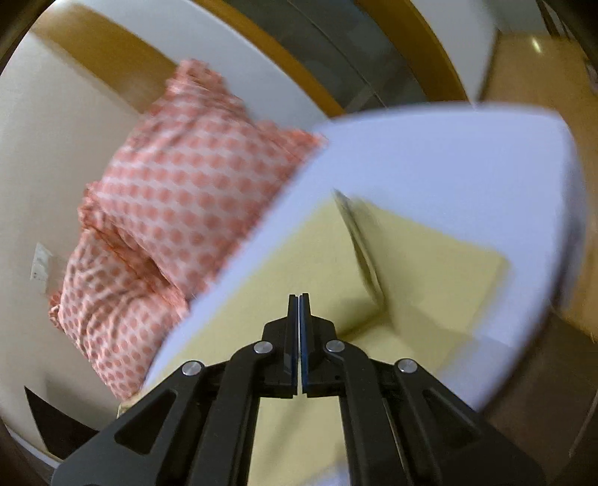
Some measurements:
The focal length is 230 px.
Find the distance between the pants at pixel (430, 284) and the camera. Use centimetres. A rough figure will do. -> 14 cm or so.
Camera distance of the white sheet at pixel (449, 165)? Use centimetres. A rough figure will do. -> The depth is 19 cm.
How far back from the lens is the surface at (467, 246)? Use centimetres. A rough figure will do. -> Maybe 14 cm.
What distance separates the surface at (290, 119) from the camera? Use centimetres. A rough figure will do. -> Looks like 61 cm.
